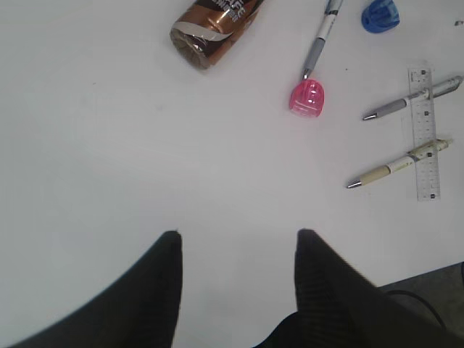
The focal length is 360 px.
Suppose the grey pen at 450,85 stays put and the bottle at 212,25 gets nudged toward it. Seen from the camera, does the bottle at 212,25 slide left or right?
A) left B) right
B) right
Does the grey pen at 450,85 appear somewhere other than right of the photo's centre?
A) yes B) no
B) no
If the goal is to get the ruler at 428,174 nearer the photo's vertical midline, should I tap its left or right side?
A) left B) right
B) right
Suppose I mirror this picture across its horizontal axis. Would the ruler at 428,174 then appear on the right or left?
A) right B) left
A) right
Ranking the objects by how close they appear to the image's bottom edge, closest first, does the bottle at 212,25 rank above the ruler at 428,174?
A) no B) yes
A) no
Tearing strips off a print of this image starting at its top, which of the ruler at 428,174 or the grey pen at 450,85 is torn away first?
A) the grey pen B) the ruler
A) the grey pen
